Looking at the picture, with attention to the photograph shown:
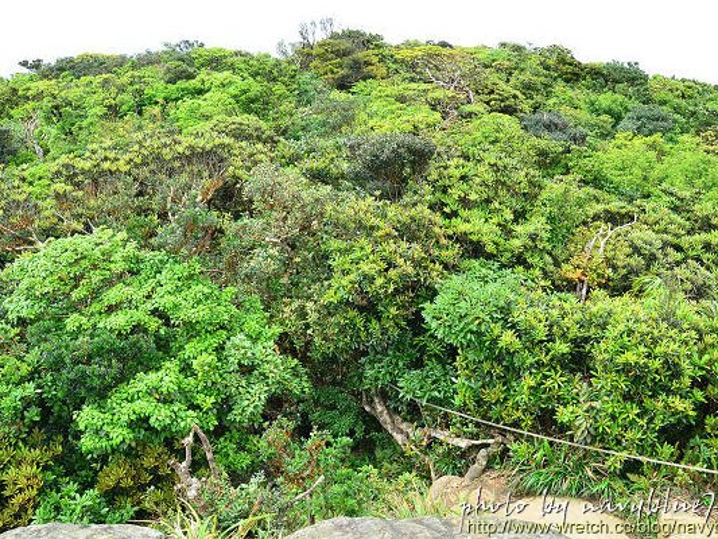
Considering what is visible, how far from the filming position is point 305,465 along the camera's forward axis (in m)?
5.61

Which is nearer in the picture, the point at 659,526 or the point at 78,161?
the point at 659,526

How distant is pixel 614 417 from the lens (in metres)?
4.72

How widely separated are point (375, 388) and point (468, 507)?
2.41 metres

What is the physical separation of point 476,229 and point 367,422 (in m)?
2.99

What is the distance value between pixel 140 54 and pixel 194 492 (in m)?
26.7

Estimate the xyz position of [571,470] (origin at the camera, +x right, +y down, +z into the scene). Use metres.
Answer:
(1.89, 1.79, 4.81)

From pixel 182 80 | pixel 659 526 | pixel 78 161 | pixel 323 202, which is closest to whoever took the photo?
pixel 659 526

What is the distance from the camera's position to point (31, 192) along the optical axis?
10.2m

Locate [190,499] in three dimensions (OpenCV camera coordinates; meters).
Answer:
(-1.46, 1.99, 4.78)

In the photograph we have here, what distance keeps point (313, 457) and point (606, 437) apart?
2.78 meters

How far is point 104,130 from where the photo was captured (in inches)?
577

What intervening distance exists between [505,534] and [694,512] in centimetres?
195

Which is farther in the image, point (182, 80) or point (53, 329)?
point (182, 80)

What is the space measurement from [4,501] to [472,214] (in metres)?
6.16

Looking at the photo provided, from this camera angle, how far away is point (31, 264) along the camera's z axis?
6330mm

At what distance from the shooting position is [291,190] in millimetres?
7929

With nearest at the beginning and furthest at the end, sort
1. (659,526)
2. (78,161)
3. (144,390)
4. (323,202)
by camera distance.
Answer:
1. (659,526)
2. (144,390)
3. (323,202)
4. (78,161)

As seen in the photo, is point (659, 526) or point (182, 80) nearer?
point (659, 526)

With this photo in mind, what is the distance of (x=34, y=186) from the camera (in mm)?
10462

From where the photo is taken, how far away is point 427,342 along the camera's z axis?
6.31 meters

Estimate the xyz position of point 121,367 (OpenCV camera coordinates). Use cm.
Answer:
(-239, 99, 561)

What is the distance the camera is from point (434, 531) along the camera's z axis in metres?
3.35
